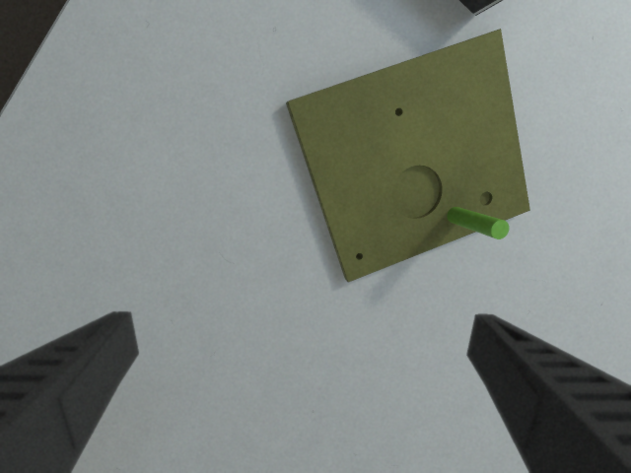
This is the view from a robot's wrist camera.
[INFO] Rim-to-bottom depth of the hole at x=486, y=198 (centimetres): 0.3 cm
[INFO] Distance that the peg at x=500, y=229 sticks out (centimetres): 4.7 cm
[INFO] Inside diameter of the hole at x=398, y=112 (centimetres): 0.5 cm
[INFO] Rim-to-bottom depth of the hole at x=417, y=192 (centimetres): 0.4 cm
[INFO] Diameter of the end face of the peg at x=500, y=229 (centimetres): 1.1 cm
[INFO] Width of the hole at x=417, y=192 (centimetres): 3.5 cm
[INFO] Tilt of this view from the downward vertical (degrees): 17 degrees
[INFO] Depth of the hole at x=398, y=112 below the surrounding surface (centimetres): 0.5 cm
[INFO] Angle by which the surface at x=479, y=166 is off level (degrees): 0 degrees
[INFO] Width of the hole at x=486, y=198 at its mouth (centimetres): 1.0 cm
